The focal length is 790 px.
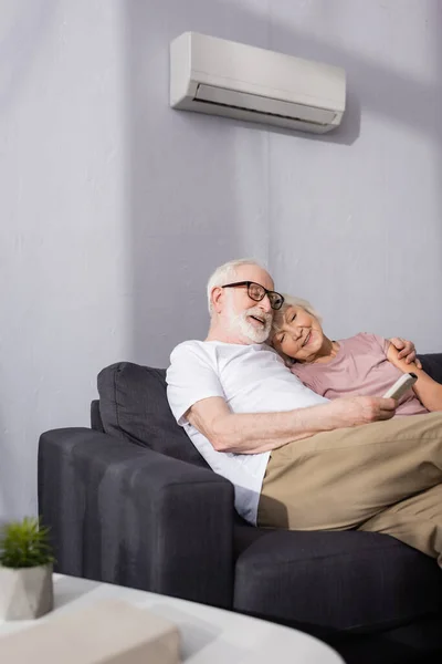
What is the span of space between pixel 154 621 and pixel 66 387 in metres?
1.77

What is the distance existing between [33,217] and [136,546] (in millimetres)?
1427

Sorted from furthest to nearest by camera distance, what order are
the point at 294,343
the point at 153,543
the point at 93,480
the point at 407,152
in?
the point at 407,152 → the point at 294,343 → the point at 93,480 → the point at 153,543

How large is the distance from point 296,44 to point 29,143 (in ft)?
4.21

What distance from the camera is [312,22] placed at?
11.1 ft

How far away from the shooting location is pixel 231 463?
2008mm

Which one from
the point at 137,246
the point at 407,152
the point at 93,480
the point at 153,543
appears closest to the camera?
the point at 153,543

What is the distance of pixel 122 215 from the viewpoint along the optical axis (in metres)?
2.87

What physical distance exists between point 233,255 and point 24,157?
900mm

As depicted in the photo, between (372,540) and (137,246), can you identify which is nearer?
(372,540)

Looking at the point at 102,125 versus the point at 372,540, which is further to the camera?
the point at 102,125

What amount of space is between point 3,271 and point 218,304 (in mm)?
781

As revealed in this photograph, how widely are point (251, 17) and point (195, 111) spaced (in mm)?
498

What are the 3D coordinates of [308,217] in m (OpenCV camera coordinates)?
(0.37, -0.49, 3.35)

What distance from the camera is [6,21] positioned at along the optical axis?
264cm

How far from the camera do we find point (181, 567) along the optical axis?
1.54 m

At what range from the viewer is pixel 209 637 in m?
1.10

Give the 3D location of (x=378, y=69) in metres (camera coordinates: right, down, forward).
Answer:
(0.72, -1.19, 3.58)

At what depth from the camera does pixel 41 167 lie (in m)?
2.71

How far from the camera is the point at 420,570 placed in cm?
176

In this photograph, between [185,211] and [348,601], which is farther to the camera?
[185,211]

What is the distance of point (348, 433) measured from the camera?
73.2 inches

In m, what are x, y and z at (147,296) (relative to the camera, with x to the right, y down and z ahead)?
(-0.27, -0.13, 2.92)
